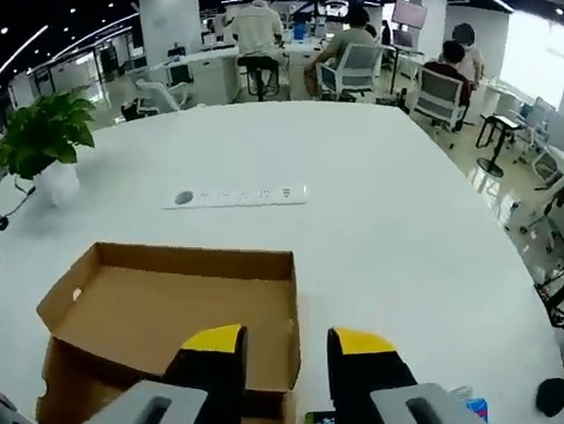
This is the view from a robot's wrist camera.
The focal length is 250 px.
the point at column 290, row 351 vs the point at column 397, row 199 closest: the point at column 290, row 351
the point at column 100, row 300 camera depth: 0.243 m
distance camera to the point at column 171, row 81: 2.747 m
depth of the point at column 224, row 342: 0.088 m
the point at column 442, row 344 vs the point at column 458, row 246 nearer camera: the point at column 442, row 344
measured distance the point at column 442, row 344 to the point at column 290, row 351: 0.222 m
